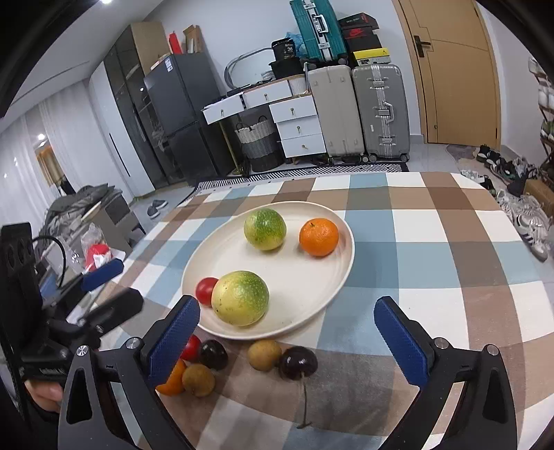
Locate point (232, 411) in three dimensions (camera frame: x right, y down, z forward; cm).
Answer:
(-4.4, 13.7, 12.5)

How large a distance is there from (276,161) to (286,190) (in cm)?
150.8

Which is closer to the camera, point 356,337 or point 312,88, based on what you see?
point 356,337

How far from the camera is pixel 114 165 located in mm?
2355

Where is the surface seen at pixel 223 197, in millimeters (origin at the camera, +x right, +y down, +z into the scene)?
(-140, -93, 445)

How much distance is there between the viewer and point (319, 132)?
4.677ft

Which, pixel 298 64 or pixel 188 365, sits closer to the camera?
pixel 188 365

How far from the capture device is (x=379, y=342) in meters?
0.142

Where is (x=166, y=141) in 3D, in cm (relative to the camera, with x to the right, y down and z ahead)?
(-138.3, -111.9, 194.7)

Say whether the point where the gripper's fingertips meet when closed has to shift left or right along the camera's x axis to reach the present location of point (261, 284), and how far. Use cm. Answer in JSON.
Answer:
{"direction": "left", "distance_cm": 2.2}

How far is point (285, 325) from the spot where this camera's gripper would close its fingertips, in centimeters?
5.9

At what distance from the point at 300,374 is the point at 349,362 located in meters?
0.039

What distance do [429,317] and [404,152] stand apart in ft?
4.894

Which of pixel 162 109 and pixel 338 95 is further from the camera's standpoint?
pixel 162 109

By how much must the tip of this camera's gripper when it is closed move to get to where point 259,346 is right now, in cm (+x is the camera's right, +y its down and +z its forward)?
(-2.2, 4.3, 1.5)

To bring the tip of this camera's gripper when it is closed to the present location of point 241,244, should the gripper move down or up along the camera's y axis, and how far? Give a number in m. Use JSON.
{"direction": "up", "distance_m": 0.031}

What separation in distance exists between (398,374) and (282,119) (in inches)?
65.17

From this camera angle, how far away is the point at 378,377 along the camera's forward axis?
0.121 meters

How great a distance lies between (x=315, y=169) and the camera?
1548 mm

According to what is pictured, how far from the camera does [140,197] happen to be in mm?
2737

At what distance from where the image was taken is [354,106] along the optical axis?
1195 mm

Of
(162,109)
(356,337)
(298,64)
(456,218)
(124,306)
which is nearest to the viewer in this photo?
(124,306)

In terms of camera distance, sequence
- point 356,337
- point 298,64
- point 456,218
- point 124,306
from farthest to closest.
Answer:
1. point 298,64
2. point 456,218
3. point 356,337
4. point 124,306

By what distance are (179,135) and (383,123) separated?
1836 mm

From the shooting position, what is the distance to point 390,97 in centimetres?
103.2

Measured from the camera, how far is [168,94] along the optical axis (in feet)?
4.686

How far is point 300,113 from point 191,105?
102.0cm
